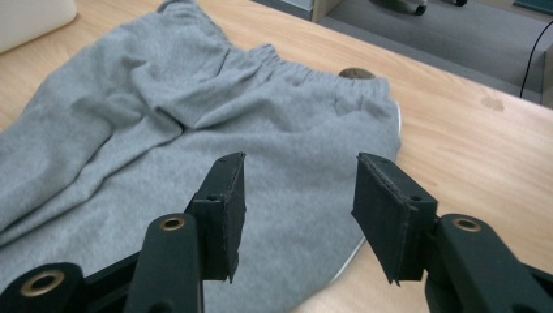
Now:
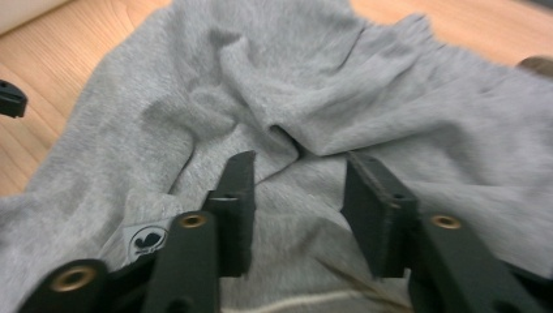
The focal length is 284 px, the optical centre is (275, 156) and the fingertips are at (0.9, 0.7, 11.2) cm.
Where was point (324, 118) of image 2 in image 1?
[193, 104]
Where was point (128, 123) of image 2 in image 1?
[61, 111]
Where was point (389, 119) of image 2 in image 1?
[234, 102]
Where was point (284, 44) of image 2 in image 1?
[177, 66]
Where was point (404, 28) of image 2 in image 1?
[254, 51]
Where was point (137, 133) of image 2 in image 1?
[68, 118]
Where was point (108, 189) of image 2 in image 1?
[47, 152]
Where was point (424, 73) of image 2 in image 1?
[263, 76]
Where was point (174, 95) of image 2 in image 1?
[94, 95]
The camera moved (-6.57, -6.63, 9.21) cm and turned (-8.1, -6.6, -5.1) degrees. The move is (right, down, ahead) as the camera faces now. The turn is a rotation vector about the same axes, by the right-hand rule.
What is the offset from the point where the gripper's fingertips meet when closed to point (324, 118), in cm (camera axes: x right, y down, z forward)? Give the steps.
Same point in image 1: (193, 104)
Lens distortion: small
Corrected for the turn = (193, 104) rotated by (8.1, 6.6, 5.1) degrees = (232, 57)
Disparity in x = 232 − 324 = -92 px
Pixels from centre = 232 − 275 = -43 px
Depth = (focal length × move right − pixels from centre × move ahead) ÷ disparity = (284 × (-6.57) − (-43) × 9.21) ÷ (-92) = (-1865.88 − (-396.03)) ÷ (-92) = -1469.85 ÷ (-92) = 16.0 cm
Right of the camera = (x − centre x) × depth ÷ focal length = (324 − 275) × 16.0 ÷ 284 = 2.8 cm
Down from the camera = (y − centre y) × depth ÷ focal length = (118 − 156) × 16.0 ÷ 284 = -2.1 cm
From the fingertips = (right, down, depth) − fingertips = (2.8, -2.1, 16.0) − (0.9, 0.7, 11.2) = (1.9, -2.8, 4.8) cm
Would closing now pinch that exact spot? no
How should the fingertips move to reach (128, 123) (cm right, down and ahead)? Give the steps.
Same point in image 1: (61, 111)
Lens distortion: small
Corrected for the turn = (61, 111) rotated by (8.1, 6.6, 5.1) degrees = (108, 57)
Disparity in y = 57 − 123 = -66 px
Pixels from centre = 57 − 156 = -99 px
Depth = (focal length × move down − pixels from centre × move ahead) ÷ disparity = (284 × (-6.63) − (-99) × 9.21) ÷ (-66) = (-1882.92 − (-911.79)) ÷ (-66) = -971.13 ÷ (-66) = 14.7 cm
Right of the camera = (x − centre x) × depth ÷ focal length = (128 − 275) × 14.7 ÷ 284 = -7.6 cm
Down from the camera = (y − centre y) × depth ÷ focal length = (123 − 156) × 14.7 ÷ 284 = -1.7 cm
From the fingertips = (right, down, depth) − fingertips = (-7.6, -1.7, 14.7) − (0.9, 0.7, 11.2) = (-8.5, -2.4, 3.5) cm
Would closing now pinch that exact spot? no
